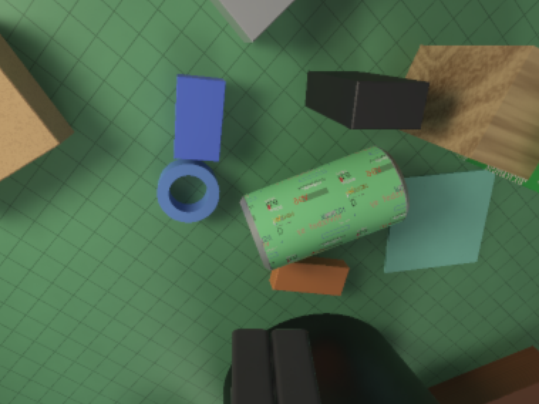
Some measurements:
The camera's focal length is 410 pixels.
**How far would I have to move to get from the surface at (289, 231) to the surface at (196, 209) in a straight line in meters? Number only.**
0.082

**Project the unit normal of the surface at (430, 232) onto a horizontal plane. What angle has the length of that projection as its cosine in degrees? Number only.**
90

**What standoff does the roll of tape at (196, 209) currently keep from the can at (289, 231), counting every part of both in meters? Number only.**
0.018

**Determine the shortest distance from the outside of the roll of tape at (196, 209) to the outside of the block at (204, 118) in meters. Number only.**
0.006

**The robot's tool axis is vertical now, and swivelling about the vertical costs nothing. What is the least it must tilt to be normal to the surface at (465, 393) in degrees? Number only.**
90

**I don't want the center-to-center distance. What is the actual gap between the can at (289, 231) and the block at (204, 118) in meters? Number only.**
0.035

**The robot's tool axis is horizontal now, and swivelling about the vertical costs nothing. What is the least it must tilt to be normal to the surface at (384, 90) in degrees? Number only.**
88

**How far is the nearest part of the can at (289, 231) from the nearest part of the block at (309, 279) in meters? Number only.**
0.013

